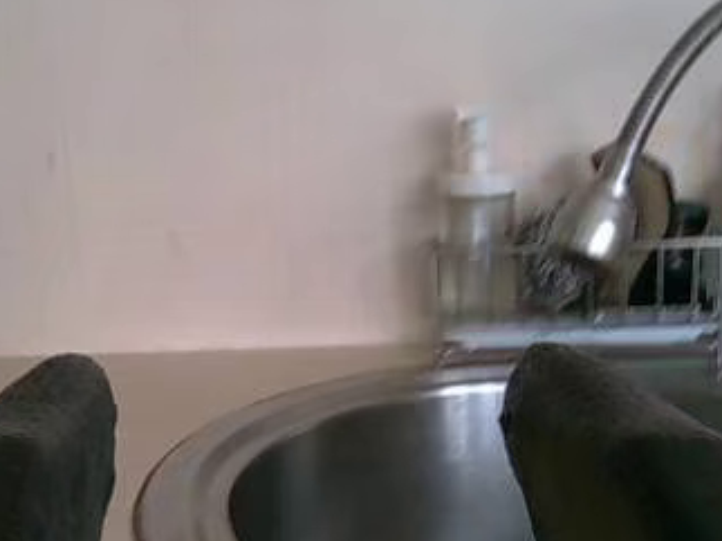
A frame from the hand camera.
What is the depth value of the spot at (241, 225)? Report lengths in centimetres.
76.1
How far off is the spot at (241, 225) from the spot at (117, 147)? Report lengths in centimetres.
12.6
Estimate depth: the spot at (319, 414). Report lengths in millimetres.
590
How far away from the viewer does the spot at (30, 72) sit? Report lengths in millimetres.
758
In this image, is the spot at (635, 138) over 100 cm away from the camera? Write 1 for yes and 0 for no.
0
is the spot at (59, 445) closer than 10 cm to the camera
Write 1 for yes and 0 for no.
1
